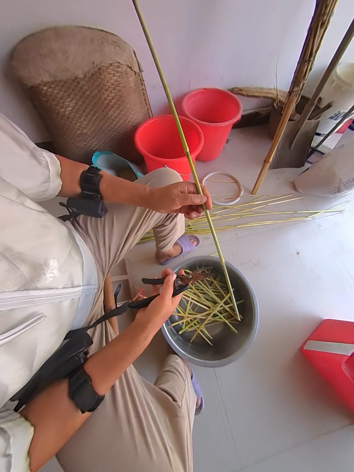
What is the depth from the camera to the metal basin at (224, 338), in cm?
64.6
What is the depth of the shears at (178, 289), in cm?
33.5
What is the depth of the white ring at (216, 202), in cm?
96.6
